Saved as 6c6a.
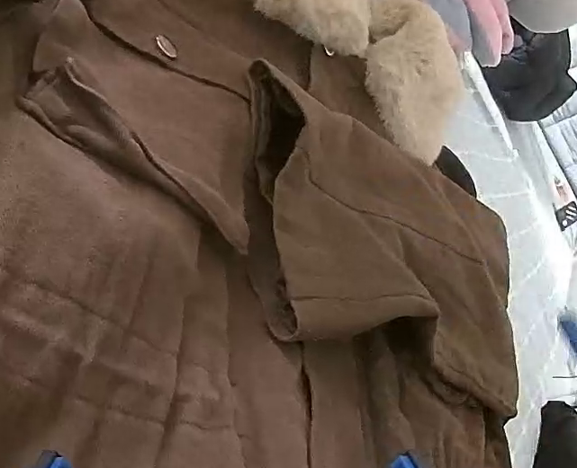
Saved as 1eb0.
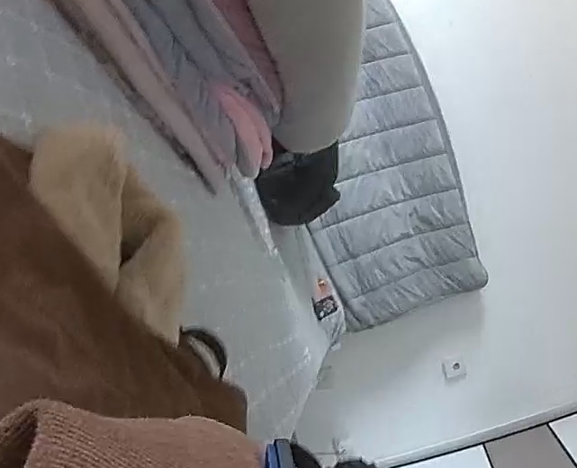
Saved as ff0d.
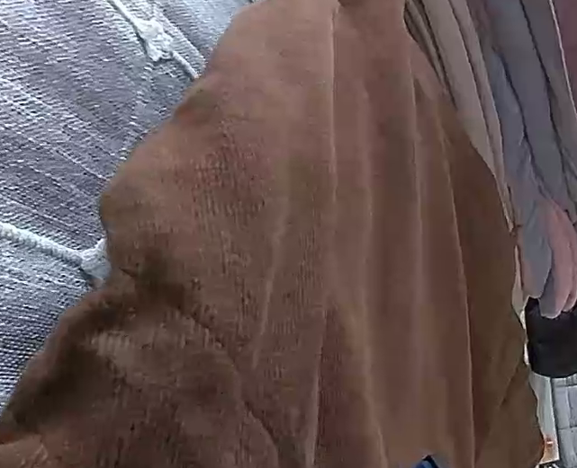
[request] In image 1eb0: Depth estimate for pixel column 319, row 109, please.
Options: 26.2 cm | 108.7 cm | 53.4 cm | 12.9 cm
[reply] 108.7 cm
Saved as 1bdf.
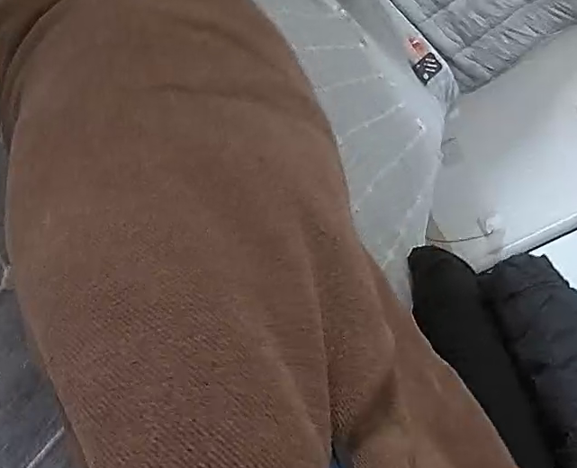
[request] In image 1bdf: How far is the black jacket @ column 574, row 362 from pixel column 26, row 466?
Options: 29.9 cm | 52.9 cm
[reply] 52.9 cm
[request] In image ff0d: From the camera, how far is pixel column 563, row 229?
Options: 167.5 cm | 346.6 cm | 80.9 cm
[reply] 80.9 cm
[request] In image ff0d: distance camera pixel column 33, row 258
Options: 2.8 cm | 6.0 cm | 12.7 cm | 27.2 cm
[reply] 12.7 cm
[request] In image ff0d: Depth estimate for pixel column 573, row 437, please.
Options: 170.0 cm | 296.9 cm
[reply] 170.0 cm
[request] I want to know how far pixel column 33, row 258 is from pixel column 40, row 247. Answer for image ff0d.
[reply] 0.4 cm
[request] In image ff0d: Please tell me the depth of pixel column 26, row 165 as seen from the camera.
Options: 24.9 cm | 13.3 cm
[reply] 13.3 cm
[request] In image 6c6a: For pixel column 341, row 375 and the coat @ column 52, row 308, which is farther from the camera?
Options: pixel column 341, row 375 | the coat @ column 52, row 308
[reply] pixel column 341, row 375
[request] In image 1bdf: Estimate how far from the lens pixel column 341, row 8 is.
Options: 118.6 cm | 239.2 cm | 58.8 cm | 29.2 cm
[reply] 118.6 cm
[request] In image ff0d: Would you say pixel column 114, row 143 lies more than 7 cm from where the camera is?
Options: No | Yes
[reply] Yes
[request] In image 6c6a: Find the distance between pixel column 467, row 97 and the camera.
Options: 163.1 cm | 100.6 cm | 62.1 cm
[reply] 100.6 cm
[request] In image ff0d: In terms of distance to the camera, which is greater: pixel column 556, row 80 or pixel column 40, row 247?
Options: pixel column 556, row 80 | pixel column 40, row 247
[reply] pixel column 556, row 80
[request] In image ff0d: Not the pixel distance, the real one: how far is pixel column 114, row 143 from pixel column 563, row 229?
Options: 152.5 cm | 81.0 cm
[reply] 81.0 cm
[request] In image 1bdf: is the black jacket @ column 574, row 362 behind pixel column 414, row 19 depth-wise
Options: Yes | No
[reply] No
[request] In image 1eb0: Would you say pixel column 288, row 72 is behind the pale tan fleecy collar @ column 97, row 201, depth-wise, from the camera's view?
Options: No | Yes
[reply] Yes
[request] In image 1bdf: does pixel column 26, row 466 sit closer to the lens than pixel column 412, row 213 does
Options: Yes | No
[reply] Yes
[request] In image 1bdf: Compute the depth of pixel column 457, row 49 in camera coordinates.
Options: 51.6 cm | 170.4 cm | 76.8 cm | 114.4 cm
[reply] 170.4 cm
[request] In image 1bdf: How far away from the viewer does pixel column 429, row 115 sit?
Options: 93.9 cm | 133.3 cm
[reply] 133.3 cm
